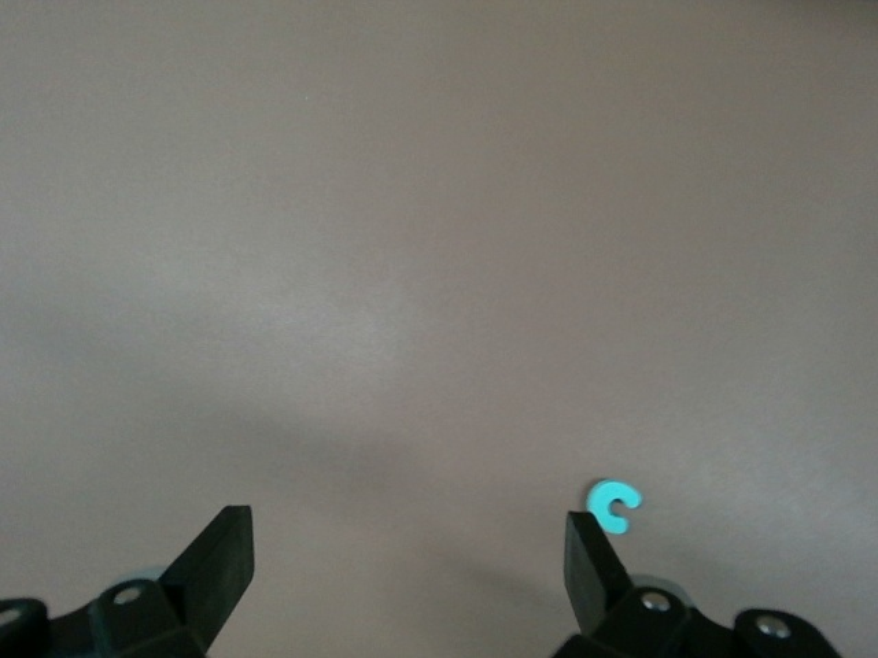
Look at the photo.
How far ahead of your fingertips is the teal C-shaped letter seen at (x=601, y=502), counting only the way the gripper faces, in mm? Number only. 102
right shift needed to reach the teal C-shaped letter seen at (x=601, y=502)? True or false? true
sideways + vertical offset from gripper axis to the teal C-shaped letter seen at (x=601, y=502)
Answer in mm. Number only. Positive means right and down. [90, 32]
